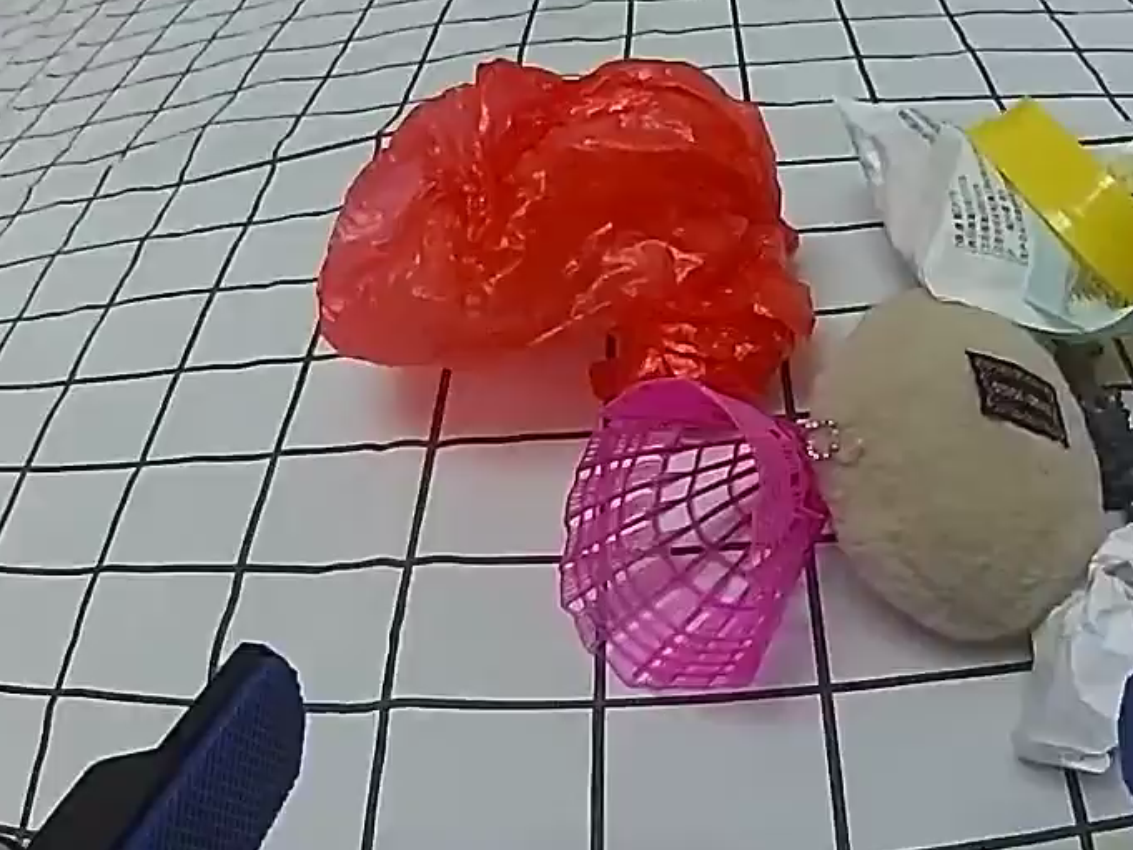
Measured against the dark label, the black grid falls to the left in the image.
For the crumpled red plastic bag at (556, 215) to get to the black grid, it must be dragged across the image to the left.
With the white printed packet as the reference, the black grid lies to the left in the picture.
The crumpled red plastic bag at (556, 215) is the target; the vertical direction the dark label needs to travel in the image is up.
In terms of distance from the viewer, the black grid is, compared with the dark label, farther.
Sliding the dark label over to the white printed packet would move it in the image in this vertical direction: up.
